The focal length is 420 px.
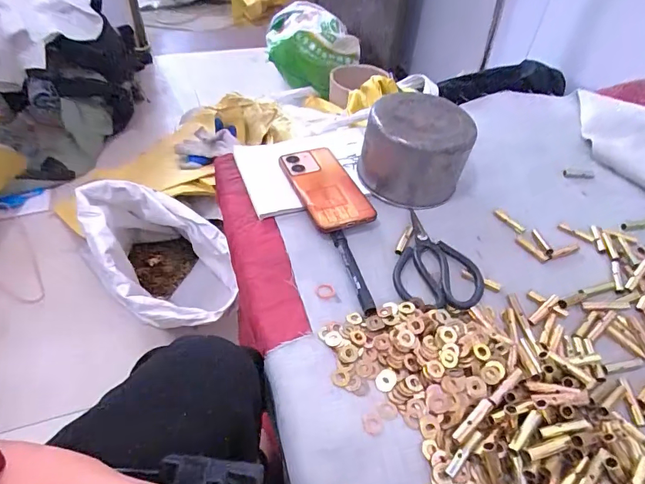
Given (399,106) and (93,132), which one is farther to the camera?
(93,132)

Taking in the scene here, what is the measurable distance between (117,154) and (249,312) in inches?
39.61

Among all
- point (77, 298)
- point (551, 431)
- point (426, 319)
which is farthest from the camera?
point (77, 298)

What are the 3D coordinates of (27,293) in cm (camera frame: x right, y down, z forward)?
(-63.2, 11.2, 89.8)

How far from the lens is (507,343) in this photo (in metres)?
0.399

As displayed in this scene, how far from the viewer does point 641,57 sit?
0.802m

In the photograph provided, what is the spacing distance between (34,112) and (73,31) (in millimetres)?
274

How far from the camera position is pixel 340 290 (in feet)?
1.472

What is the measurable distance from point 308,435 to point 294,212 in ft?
0.848

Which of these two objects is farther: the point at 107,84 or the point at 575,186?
the point at 107,84

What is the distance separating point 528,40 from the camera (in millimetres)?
973

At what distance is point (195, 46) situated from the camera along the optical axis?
59.35 inches

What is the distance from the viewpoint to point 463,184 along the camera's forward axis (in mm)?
556

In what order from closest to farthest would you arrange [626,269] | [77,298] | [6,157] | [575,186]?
1. [626,269]
2. [575,186]
3. [77,298]
4. [6,157]

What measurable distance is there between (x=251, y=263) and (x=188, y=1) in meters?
1.480

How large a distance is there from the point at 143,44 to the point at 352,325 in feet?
4.077

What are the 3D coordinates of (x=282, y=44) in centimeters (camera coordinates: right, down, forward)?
(-12.2, -59.8, 127.1)

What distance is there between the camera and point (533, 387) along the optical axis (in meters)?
0.362

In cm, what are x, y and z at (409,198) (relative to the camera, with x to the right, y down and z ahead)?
(10.8, -5.4, 52.3)

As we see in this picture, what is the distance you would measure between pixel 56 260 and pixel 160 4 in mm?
1110

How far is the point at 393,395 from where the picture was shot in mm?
374

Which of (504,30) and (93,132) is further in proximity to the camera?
(93,132)

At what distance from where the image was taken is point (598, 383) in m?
0.385
